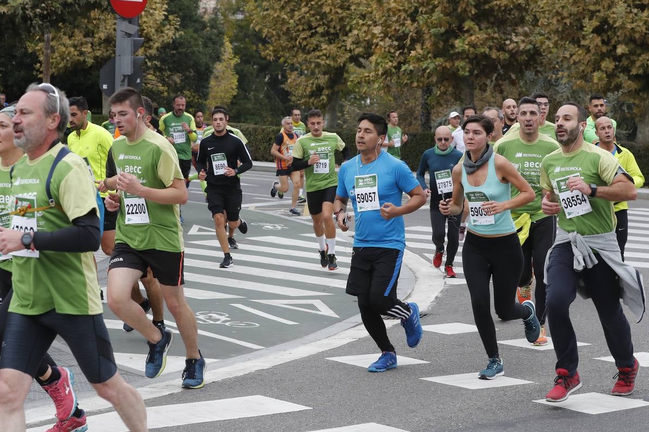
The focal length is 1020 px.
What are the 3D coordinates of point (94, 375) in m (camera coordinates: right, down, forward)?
(-1.05, 0.73, 4.66)

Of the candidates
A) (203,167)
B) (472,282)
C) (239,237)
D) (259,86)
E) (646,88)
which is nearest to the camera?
(472,282)

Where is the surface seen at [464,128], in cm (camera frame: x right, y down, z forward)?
(101, -63, 737)

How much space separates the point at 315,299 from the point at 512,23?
75.8ft

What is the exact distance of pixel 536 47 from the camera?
31.9m

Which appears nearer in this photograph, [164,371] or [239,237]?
[164,371]

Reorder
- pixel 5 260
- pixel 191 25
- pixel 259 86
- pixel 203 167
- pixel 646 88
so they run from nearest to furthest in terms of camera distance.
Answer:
pixel 5 260
pixel 203 167
pixel 646 88
pixel 191 25
pixel 259 86

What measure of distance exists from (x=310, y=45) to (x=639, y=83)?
14.0m

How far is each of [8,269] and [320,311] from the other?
487cm

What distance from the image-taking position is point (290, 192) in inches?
1019

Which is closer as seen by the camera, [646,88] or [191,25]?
[646,88]

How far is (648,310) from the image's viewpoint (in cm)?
1030

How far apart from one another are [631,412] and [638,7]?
24.6 meters

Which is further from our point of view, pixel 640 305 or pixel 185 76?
pixel 185 76

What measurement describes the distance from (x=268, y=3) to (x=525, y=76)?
10400 millimetres

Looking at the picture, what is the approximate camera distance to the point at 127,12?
39.9 ft

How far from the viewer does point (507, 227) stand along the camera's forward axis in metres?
7.41

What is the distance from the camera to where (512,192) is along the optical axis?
358 inches

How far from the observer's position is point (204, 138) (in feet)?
45.2

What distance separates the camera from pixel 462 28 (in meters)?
31.9

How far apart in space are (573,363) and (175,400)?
2569mm

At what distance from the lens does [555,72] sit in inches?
1596

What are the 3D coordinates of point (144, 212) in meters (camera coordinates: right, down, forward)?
(-1.21, -0.03, 6.86)
